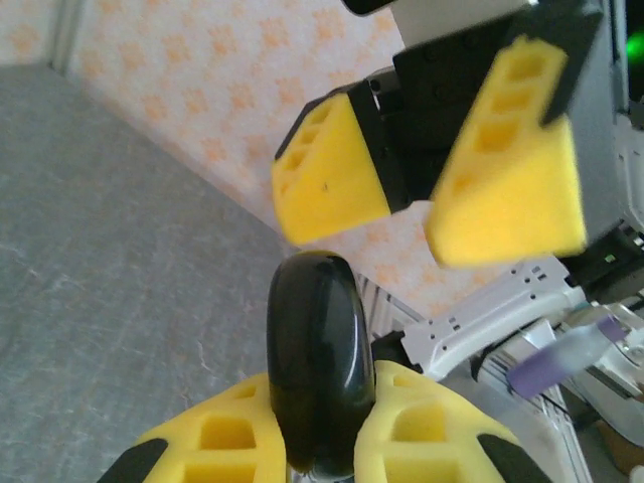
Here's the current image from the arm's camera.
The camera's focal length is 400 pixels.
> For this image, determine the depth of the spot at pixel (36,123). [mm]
610 mm
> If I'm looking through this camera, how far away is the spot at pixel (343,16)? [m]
0.620 m
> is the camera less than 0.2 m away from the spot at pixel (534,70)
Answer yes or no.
Yes
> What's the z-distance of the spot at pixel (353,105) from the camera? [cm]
16.1 cm
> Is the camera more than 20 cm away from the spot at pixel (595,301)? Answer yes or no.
Yes
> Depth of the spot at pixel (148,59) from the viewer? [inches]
28.7 in
